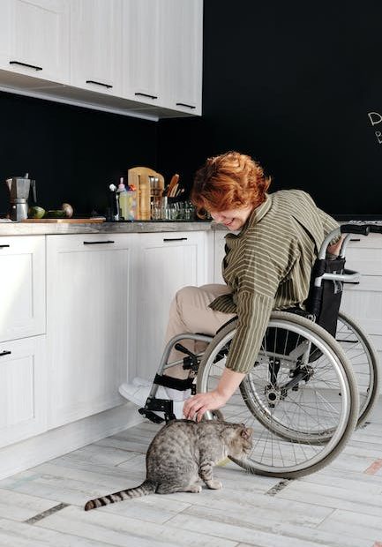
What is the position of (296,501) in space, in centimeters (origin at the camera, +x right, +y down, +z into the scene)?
(34, 73, 257)

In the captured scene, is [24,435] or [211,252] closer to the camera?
[24,435]

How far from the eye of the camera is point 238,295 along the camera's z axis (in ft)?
8.55

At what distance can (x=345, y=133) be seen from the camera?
4297 mm

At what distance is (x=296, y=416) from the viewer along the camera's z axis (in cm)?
359

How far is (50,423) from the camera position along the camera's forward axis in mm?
2951

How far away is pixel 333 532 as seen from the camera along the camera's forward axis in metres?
2.33

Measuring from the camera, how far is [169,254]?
12.0 ft

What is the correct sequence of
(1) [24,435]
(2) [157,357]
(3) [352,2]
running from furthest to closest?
1. (3) [352,2]
2. (2) [157,357]
3. (1) [24,435]

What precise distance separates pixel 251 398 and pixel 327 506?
57 centimetres

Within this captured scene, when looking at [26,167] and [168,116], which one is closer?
[26,167]

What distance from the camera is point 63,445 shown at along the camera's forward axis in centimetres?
309

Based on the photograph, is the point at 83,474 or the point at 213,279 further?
the point at 213,279

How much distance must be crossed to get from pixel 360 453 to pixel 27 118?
2178mm

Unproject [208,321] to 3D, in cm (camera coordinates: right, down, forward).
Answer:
(6, 18, 293)

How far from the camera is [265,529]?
235 centimetres

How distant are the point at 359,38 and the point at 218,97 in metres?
0.86

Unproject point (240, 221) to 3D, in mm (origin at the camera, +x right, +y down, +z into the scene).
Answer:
(170, -177, 2756)

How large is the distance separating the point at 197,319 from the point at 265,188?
0.55 meters

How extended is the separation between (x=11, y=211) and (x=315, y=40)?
2.05m

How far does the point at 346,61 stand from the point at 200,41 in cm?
87

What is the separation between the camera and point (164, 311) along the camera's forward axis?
143 inches

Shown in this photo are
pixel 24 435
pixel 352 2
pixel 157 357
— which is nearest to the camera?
pixel 24 435
